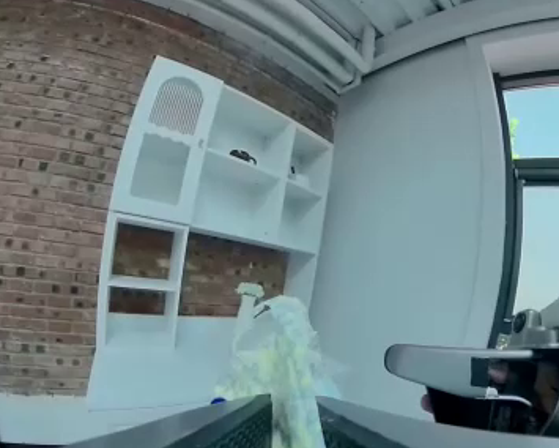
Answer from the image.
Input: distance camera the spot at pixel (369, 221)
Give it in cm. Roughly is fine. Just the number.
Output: 143
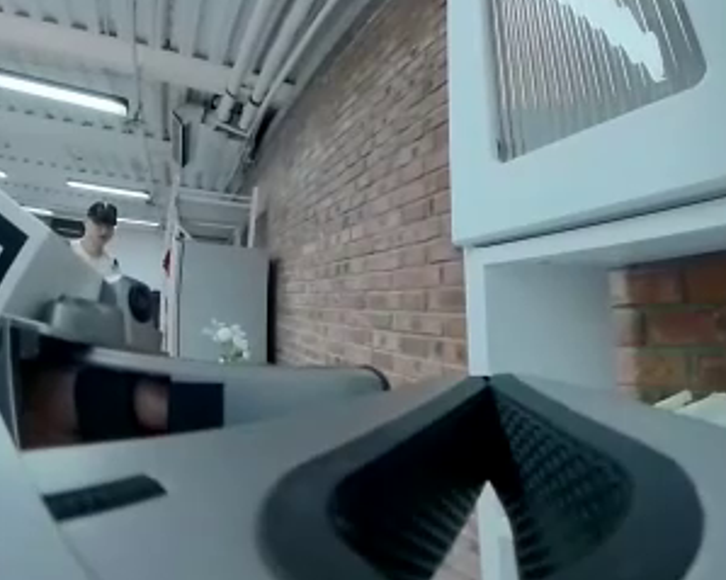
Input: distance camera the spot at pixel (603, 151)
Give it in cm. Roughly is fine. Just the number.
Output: 18
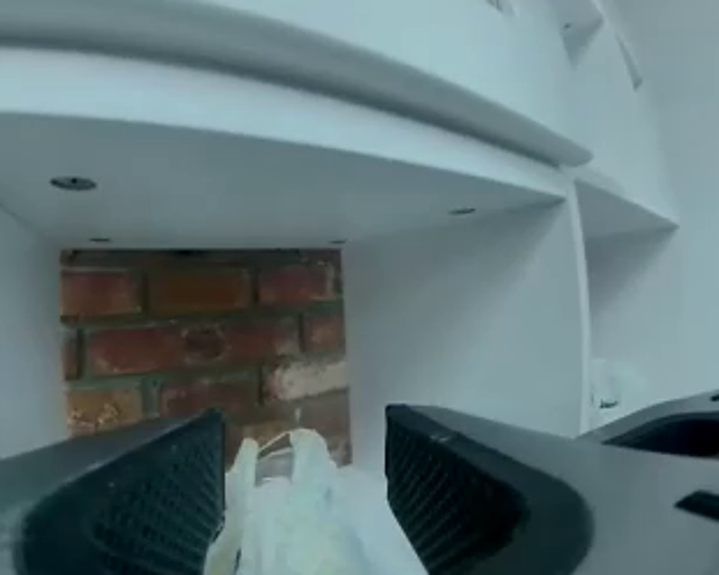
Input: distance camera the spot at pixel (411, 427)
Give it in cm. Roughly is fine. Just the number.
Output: 9
